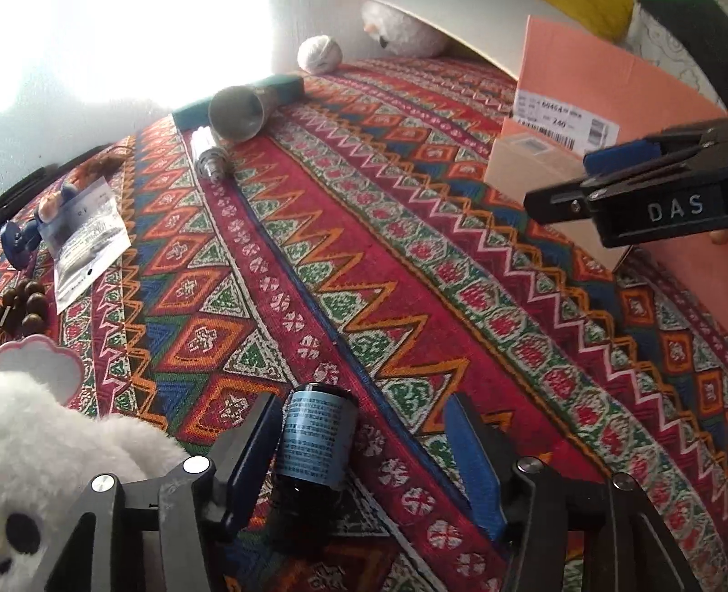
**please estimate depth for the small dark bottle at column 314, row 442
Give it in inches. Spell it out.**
Four inches.

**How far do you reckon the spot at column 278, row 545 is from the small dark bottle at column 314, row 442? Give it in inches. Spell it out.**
Two inches.

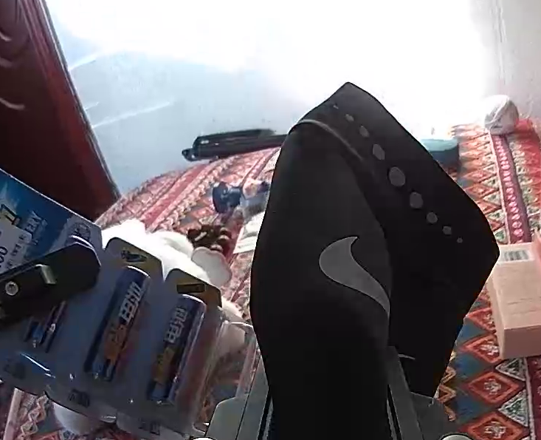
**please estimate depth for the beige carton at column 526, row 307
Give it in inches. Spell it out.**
Thirteen inches.

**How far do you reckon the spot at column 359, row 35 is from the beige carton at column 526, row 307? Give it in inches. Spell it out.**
Twenty-seven inches.

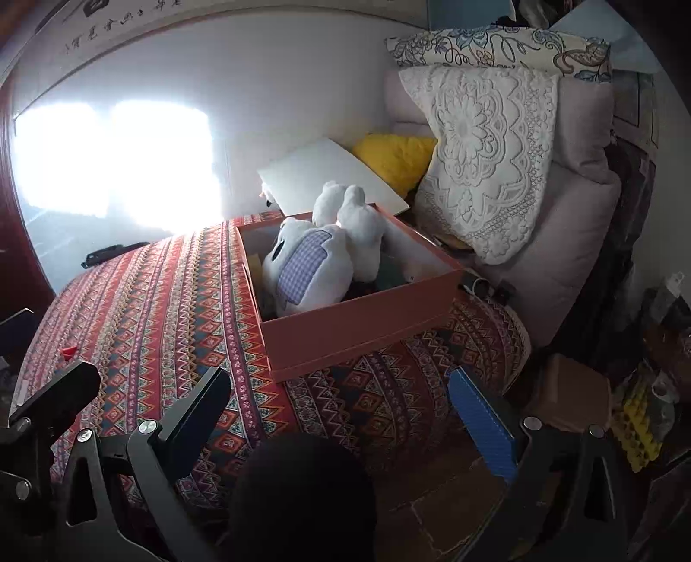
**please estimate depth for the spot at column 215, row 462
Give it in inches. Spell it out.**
Eleven inches.

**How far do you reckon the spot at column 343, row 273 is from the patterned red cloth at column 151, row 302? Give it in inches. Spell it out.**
Twenty inches.

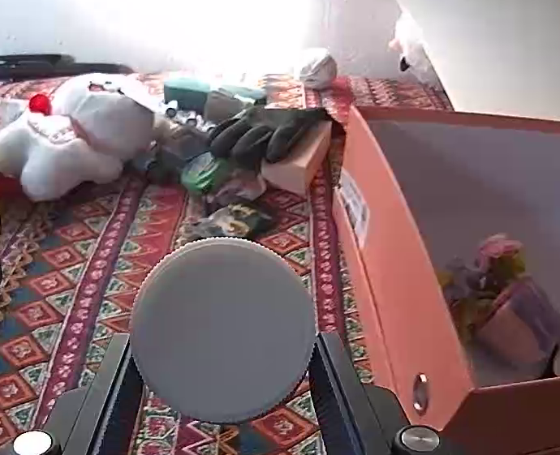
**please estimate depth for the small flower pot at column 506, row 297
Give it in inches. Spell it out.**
Fifteen inches.

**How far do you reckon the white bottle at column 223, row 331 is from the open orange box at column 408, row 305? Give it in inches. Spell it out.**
Ten inches.

